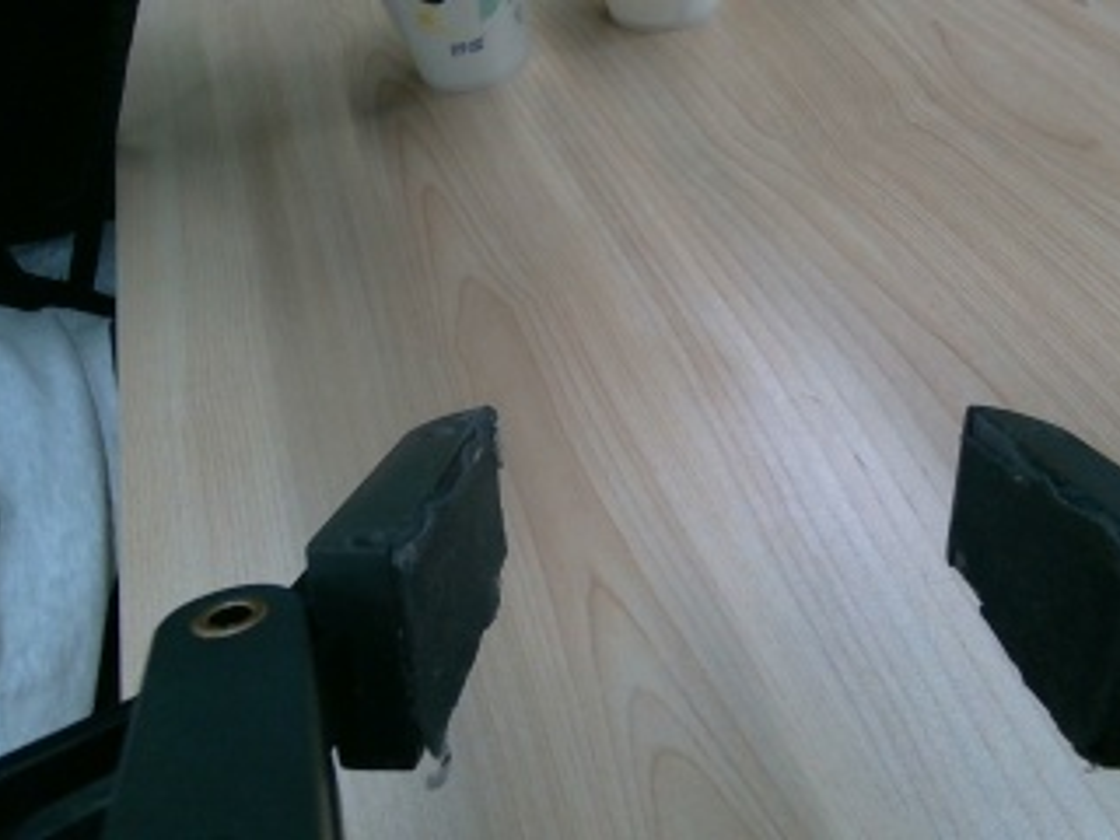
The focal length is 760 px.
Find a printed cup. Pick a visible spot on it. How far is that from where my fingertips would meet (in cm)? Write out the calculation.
Where the fingertips would meet: pixel (727, 463), depth ≈ 11.2 cm
Printed cup: pixel (456, 36), depth ≈ 32.1 cm
Forward = object depth - fingertip depth = 32.1 - 11.2 = 20.9 cm
Right of the fingertips ≈ -9.8 cm
Down from the fingertips ≈ -16.9 cm
Straight-line distance = √(forward² + right² + down²) = √(20.9² + (-9.8)² + (-16.9)²) = 28.6 cm
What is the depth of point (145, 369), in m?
0.269
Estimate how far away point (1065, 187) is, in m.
0.262
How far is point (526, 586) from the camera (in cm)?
20.5
